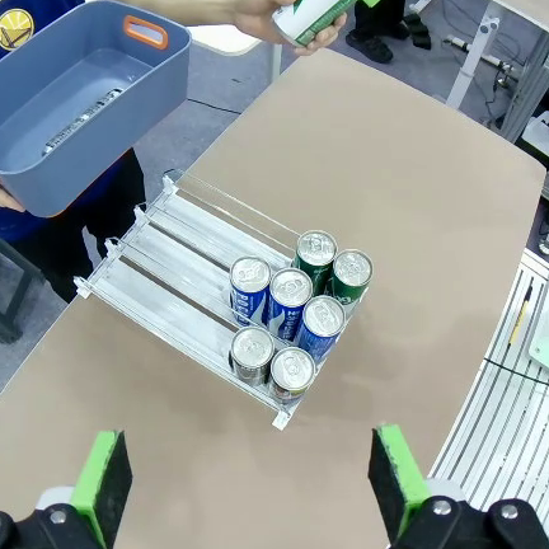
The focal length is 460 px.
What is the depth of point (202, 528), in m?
0.57
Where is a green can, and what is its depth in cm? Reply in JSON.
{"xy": [315, 245], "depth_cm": 57.3}
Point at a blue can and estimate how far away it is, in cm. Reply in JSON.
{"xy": [290, 287], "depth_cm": 54.8}
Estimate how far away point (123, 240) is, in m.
0.72
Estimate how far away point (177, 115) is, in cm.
208.2
